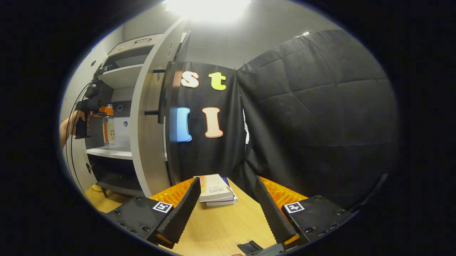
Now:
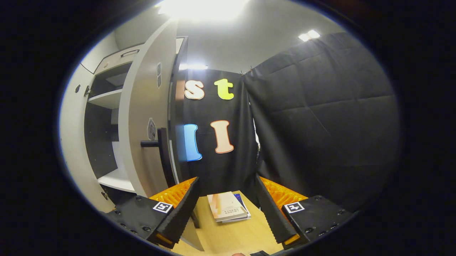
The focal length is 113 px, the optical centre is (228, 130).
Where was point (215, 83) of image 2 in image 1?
[209, 75]
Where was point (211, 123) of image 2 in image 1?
[203, 109]
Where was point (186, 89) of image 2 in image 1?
[182, 78]
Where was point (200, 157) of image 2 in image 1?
[190, 138]
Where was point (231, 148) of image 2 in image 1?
[221, 133]
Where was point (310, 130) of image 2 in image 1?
[294, 113]
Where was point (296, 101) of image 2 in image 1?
[281, 88]
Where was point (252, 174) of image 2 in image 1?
[241, 162]
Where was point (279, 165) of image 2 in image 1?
[267, 151]
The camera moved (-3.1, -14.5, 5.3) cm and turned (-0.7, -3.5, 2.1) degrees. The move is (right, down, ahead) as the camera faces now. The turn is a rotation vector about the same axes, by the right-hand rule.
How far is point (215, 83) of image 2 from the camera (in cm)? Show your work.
In image 1: (209, 75)
Lens distortion: too large to triangulate
Estimated depth ≈ 97.7 cm
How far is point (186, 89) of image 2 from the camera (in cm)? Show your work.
In image 1: (182, 78)
Lens distortion: too large to triangulate
Estimated depth ≈ 81.9 cm
